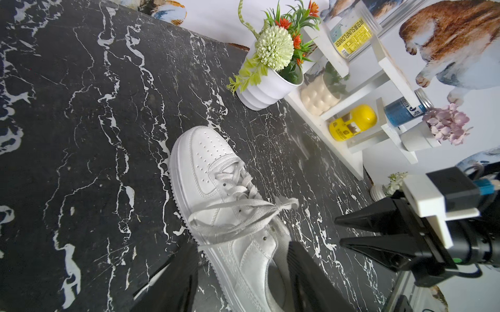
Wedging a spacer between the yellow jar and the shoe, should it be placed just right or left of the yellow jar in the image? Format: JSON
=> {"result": "left"}
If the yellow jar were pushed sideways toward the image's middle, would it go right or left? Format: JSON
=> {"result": "left"}
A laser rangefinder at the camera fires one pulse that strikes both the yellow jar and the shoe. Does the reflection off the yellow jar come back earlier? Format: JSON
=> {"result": "no"}
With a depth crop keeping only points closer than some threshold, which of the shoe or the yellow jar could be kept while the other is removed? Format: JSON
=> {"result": "the shoe"}
